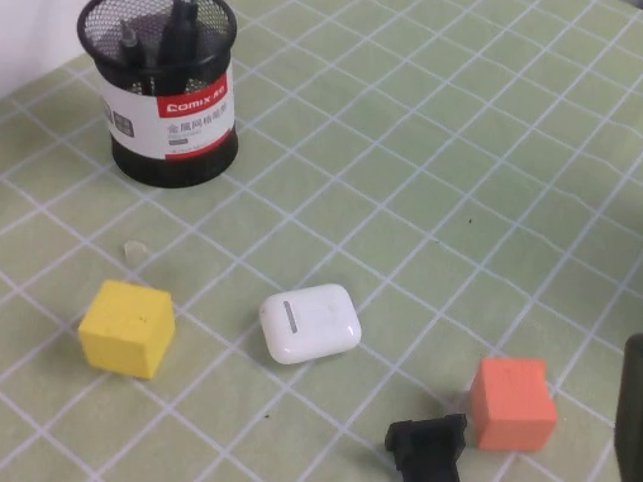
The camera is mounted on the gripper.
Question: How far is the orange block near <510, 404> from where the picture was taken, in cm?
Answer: approximately 40.3 centimeters

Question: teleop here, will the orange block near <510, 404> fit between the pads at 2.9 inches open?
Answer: yes

